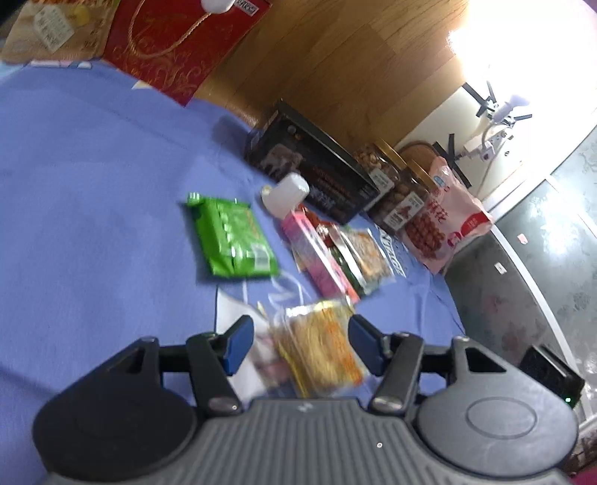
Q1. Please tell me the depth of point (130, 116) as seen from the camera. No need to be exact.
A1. Approx. 9 in

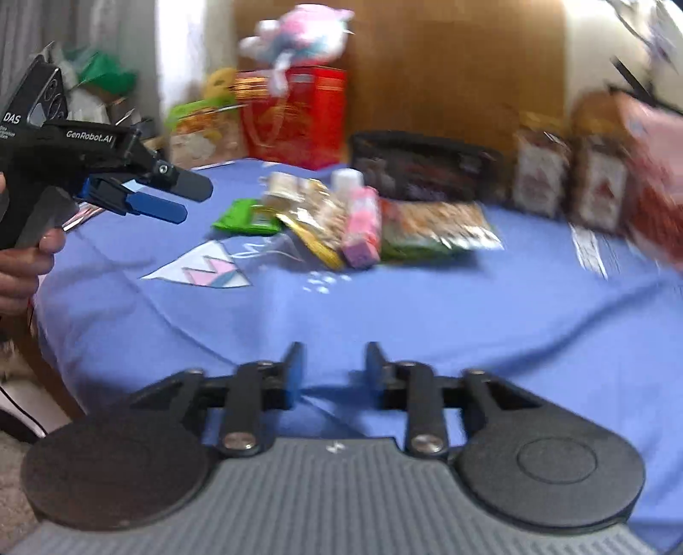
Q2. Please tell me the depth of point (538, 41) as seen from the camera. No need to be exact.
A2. Approx. 13 in

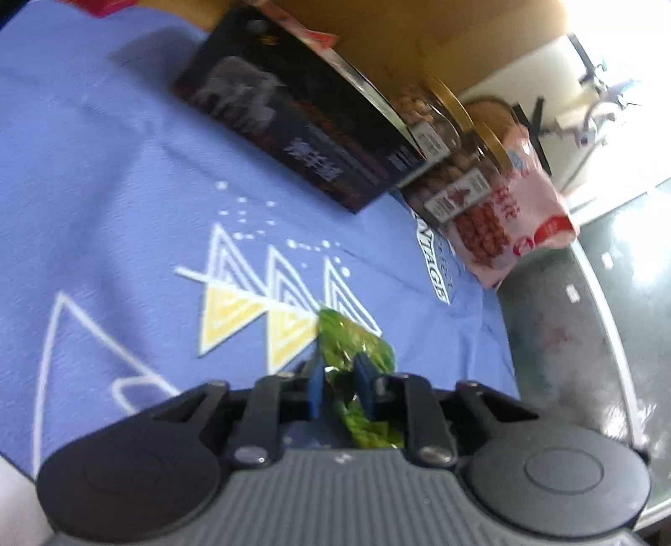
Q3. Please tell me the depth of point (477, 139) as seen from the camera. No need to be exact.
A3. Approx. 15 in

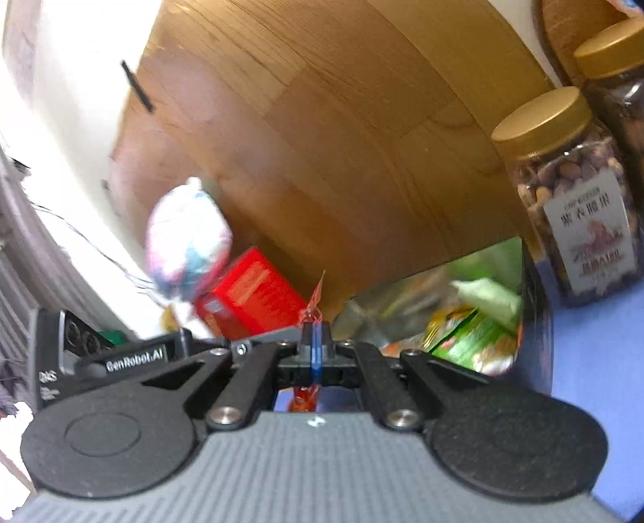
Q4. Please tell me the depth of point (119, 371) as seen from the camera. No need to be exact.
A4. Approx. 5 in

